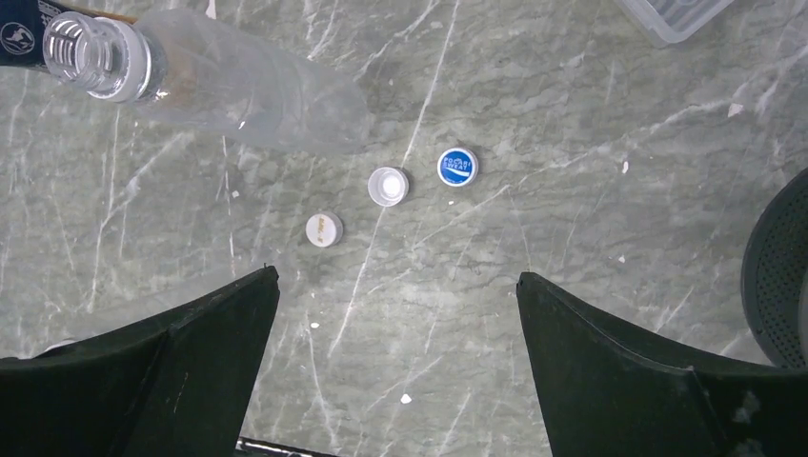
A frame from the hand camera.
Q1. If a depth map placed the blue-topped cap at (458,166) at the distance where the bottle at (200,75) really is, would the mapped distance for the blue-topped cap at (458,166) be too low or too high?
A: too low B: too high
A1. A

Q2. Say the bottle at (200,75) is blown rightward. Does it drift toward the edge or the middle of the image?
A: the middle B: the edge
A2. A

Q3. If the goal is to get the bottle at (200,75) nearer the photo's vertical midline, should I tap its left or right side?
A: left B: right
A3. A

